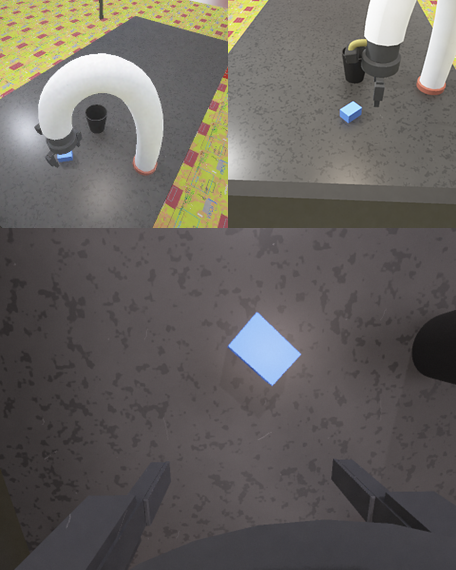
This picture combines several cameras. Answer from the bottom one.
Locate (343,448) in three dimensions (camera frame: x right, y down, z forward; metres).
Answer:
(0.126, 0.054, 0.230)

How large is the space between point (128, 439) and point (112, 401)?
1.66 inches

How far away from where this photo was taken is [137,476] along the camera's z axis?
23.0 centimetres

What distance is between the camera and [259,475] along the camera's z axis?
0.234 meters

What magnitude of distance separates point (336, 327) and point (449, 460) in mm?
204

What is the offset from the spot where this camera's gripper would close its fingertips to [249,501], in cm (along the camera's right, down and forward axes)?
(1.3, 8.1, 13.2)

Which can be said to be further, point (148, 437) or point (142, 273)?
point (148, 437)

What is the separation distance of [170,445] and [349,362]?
201mm

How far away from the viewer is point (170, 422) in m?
0.218

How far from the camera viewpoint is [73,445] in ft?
0.722

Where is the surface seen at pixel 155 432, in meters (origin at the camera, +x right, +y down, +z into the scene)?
(-0.076, 0.035, 0.220)

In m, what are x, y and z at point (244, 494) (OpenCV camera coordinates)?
(0.019, 0.109, 0.239)

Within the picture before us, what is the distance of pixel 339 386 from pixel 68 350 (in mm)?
269

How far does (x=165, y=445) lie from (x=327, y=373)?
18.4 centimetres

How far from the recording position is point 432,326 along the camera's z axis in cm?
19.2

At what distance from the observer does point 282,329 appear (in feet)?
0.661

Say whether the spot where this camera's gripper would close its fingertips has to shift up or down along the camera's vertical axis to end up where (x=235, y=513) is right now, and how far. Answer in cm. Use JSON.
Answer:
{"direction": "down", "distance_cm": 9.6}

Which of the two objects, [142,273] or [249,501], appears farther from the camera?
[249,501]

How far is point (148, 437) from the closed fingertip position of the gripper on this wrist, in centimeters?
14.7

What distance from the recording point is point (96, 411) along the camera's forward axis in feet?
0.700

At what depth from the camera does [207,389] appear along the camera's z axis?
8.34 inches

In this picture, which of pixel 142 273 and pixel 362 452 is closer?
pixel 142 273

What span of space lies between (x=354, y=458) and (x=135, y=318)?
0.270 metres

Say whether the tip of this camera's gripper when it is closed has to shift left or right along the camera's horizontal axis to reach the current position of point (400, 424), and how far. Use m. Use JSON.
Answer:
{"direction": "right", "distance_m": 0.174}

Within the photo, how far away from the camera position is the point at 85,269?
186 mm
